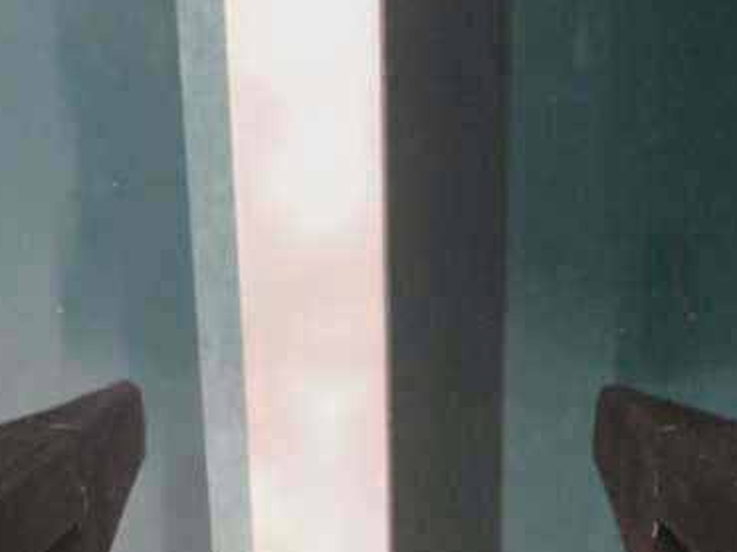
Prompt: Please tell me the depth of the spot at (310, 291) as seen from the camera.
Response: 16.7 centimetres.

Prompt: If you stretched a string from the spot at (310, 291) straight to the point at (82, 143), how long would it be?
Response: 3.5 centimetres.

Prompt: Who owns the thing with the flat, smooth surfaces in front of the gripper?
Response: I can't tell who owns it from a photo.

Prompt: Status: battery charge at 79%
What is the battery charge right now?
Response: 79%

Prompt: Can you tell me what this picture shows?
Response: It is a blurry close-up of smooth blue-green surfaces on either side of a bright pale pink vertical strip and a dark grey one, with two dark gripper fingers at the lower corners.

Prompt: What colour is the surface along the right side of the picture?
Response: It is a dark bluish green, like teal.

